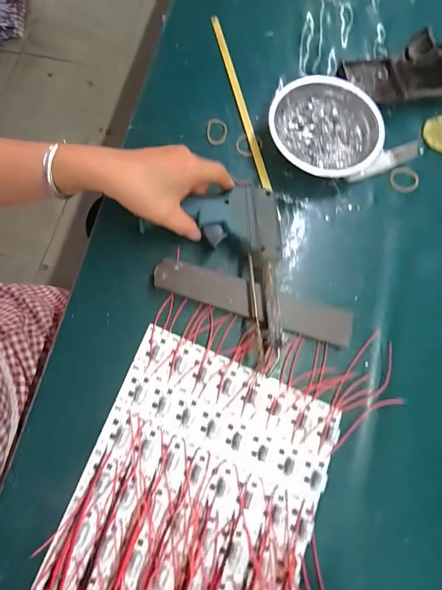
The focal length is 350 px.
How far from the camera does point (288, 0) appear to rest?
1.611ft

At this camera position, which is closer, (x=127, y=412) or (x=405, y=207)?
(x=127, y=412)

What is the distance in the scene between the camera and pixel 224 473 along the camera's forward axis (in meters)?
0.361

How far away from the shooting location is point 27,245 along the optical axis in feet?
3.636

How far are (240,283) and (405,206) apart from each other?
21.6 centimetres

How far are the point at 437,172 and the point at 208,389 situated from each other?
1.195 ft

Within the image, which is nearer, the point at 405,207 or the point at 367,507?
the point at 367,507

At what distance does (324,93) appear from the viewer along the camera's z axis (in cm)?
40.1

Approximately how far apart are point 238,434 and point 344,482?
0.101m

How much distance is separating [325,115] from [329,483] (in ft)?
1.289

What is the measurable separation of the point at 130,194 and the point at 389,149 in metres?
0.317

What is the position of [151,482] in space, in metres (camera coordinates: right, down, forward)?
(-0.067, 0.163, 0.351)

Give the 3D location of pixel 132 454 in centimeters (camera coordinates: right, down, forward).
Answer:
(-8.6, 14.2, 35.2)

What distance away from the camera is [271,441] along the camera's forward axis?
1.206 feet

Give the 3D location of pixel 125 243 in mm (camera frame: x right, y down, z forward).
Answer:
(-103, -58, 358)

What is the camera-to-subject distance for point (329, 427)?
0.373 meters

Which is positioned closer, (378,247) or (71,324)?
(71,324)

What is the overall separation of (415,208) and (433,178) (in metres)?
0.048

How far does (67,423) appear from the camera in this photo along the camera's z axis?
0.359 meters

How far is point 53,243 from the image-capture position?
1127mm

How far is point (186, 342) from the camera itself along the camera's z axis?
372mm
